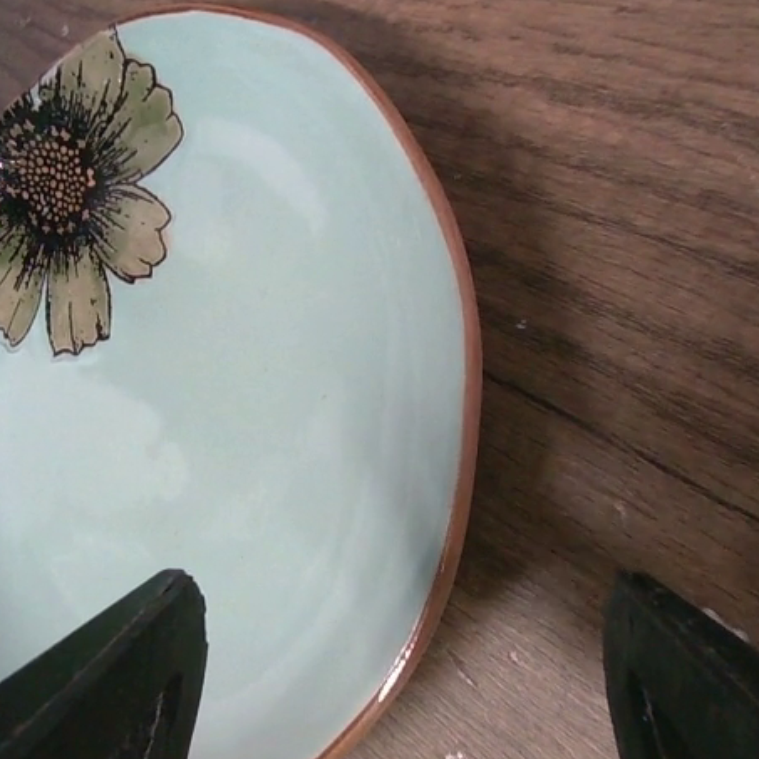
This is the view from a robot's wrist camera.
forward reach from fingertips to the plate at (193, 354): 8.3 centimeters
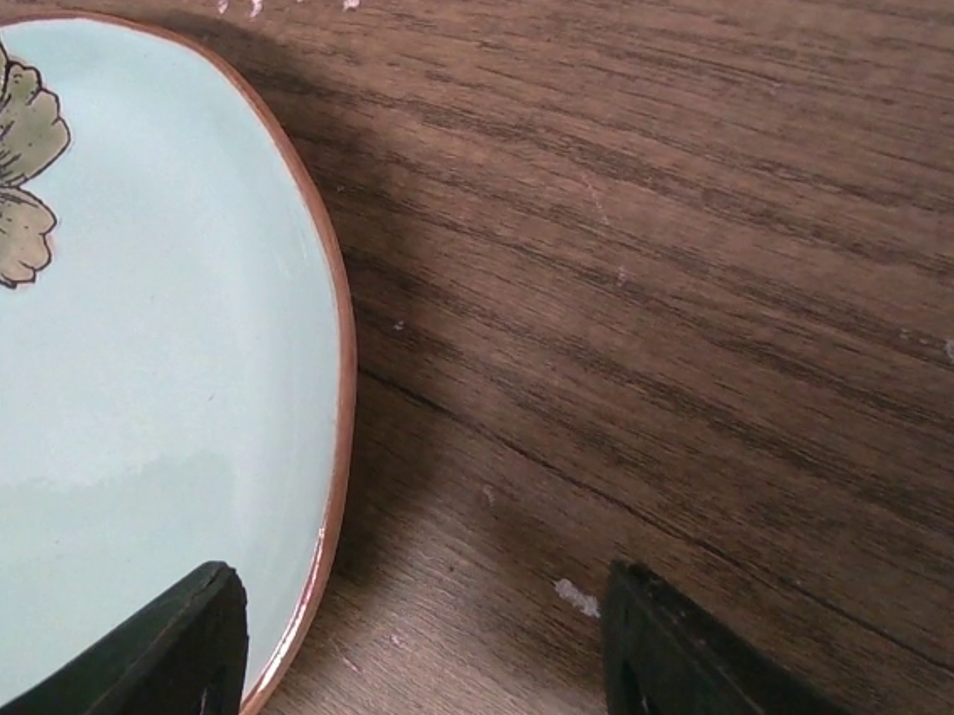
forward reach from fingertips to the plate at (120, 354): 7.5 centimeters
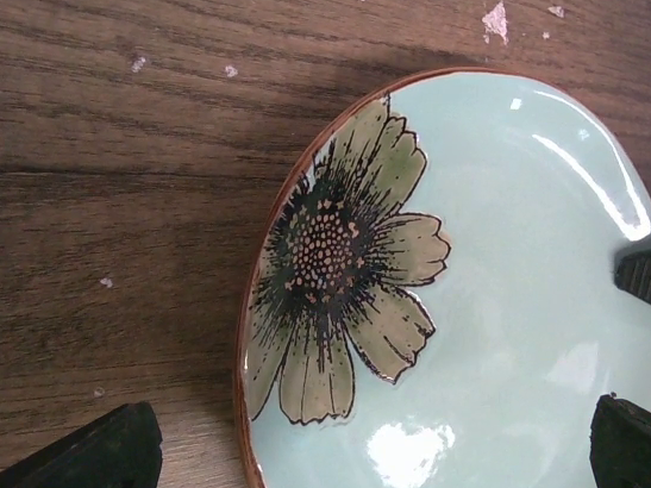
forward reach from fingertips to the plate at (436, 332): 7.3 centimeters
